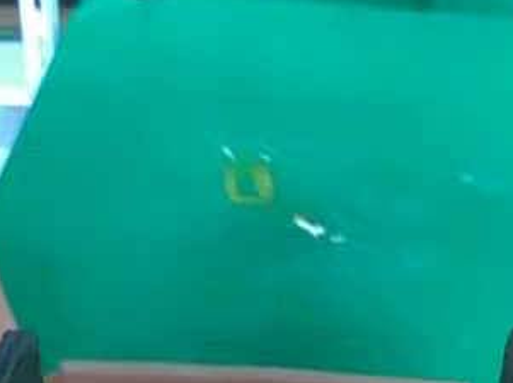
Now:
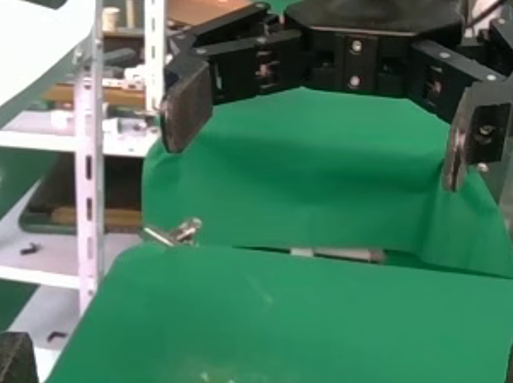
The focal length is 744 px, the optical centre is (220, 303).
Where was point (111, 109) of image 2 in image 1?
out of view
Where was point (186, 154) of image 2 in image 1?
out of view
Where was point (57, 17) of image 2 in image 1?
out of view
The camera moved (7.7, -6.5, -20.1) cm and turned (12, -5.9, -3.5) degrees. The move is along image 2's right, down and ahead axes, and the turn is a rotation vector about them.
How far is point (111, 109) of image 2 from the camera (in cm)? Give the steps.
Match in image 1: out of view, so can't triangulate
Depth ≈ 160.3 cm
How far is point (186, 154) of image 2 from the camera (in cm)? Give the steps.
Match in image 1: out of view, so can't triangulate
Depth ≈ 134.7 cm
